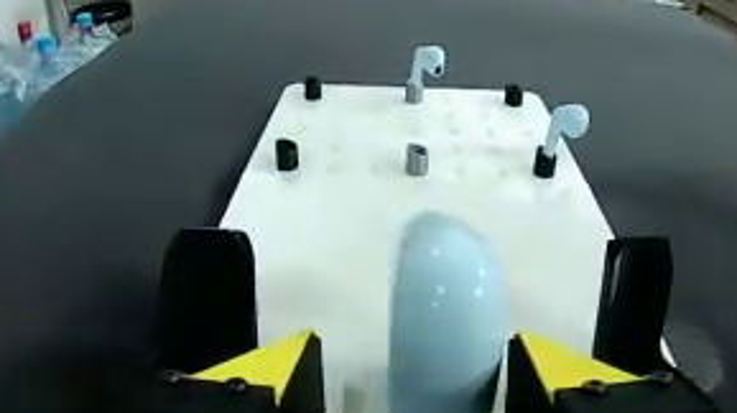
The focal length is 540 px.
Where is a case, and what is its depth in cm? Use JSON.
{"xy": [439, 322], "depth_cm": 8.9}
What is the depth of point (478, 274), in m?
0.093
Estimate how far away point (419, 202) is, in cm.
22.6
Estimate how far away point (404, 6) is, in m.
0.568
